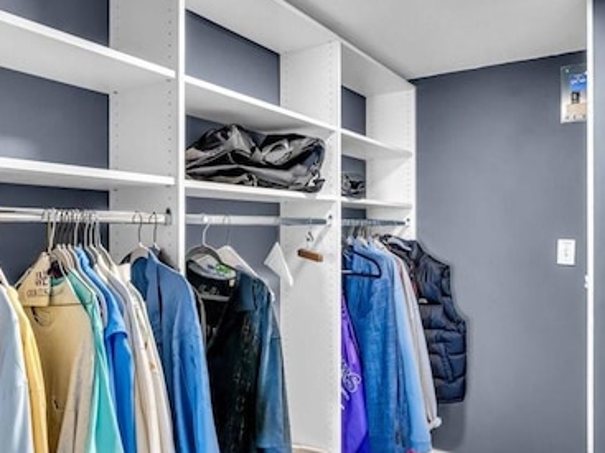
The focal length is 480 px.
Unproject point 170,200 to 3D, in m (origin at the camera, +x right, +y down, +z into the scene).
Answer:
(-0.38, -0.08, 1.44)

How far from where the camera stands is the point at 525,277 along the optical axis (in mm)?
2629

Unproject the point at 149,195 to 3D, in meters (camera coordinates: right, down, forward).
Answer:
(-0.45, -0.09, 1.48)

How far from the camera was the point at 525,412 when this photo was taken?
8.60 feet

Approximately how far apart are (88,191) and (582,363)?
2.47m

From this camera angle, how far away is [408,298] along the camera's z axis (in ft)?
7.91

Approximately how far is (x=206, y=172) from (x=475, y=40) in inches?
60.9

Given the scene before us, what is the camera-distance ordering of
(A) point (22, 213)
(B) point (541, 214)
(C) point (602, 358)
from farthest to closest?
(B) point (541, 214) → (C) point (602, 358) → (A) point (22, 213)

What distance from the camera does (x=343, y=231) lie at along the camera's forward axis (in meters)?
2.69

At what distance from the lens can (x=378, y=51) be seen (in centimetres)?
251

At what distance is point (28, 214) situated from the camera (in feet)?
3.75

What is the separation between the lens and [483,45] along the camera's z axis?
2396mm

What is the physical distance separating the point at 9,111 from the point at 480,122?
2323 millimetres

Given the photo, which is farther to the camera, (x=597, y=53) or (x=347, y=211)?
(x=347, y=211)

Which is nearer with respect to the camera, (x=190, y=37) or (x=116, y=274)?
(x=116, y=274)

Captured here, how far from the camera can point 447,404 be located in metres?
2.84

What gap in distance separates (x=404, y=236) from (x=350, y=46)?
1.24 metres

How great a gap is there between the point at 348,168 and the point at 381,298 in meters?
0.95

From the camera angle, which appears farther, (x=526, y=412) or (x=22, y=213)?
(x=526, y=412)

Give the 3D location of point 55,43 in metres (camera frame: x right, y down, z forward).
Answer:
(-0.57, -0.43, 1.16)

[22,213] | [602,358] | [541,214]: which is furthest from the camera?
[541,214]

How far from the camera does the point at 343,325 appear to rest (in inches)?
87.9

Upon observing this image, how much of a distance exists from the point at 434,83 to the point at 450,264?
1111mm
